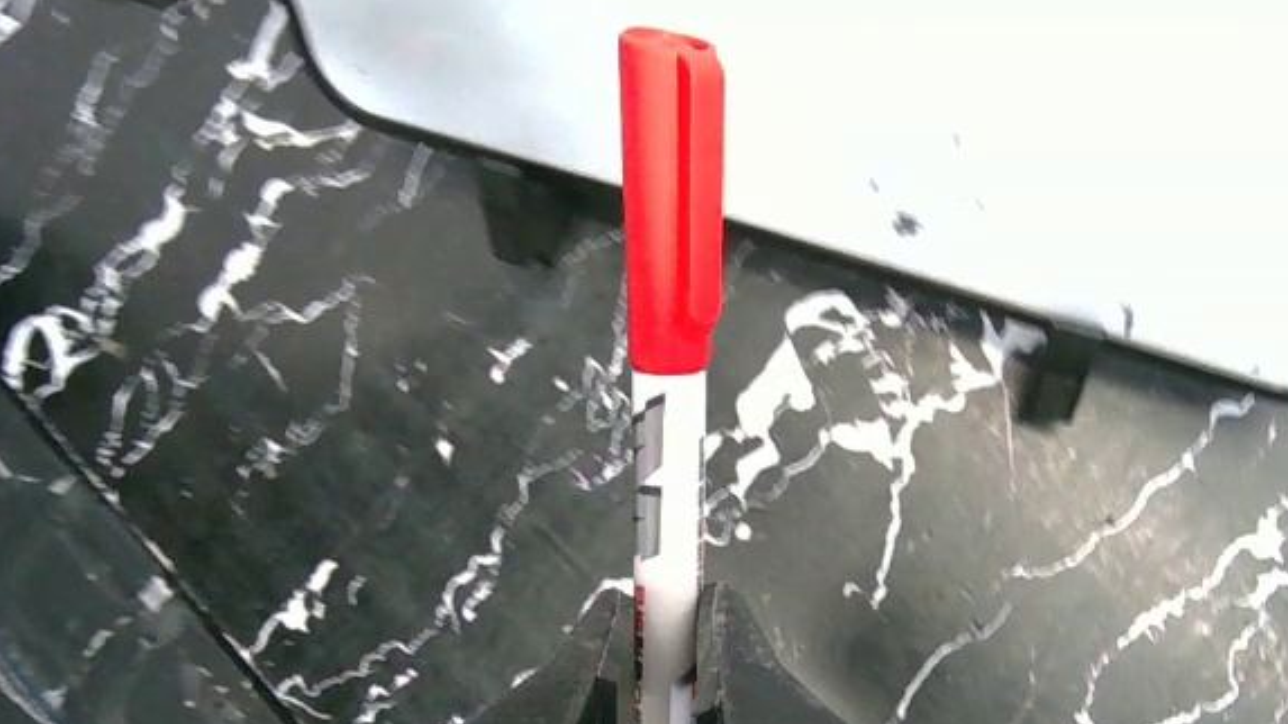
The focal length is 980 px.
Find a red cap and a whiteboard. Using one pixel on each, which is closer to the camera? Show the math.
Red cap: pixel (666, 61), depth ≈ 11.1 cm
Whiteboard: pixel (1196, 147), depth ≈ 19.6 cm
Depths: 11.1 < 19.6
Answer: red cap
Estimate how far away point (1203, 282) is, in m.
0.219
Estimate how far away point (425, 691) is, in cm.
30.4
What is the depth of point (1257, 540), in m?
0.260
